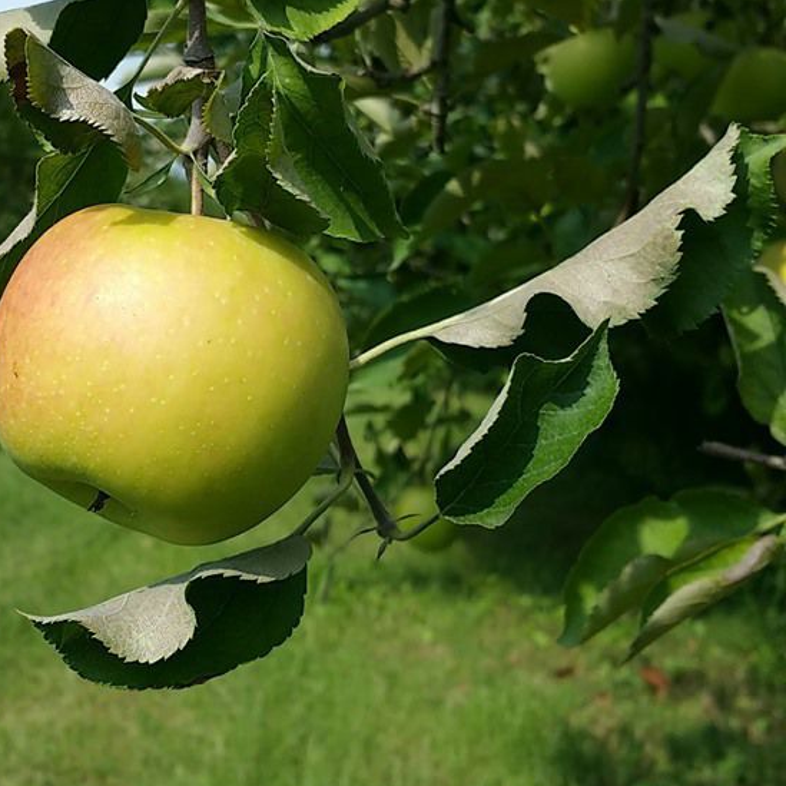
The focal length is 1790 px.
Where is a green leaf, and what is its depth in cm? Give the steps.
Location: (603, 265)
Opposite edges: (357, 362), (735, 188)
Size in pixels = √((735 - 357)² + (362 - 188)²) = 416 px
Real size ≈ 9.1 cm
Depth = focal length · real size / size in pixels = 1790 · 9.1 / 416 = 39.2 cm
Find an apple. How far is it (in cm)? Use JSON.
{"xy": [166, 368], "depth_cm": 38.2}
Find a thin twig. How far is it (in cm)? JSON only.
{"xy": [647, 25], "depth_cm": 74.0}
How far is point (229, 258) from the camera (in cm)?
39.3
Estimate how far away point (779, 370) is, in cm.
56.2
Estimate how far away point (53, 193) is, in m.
0.426
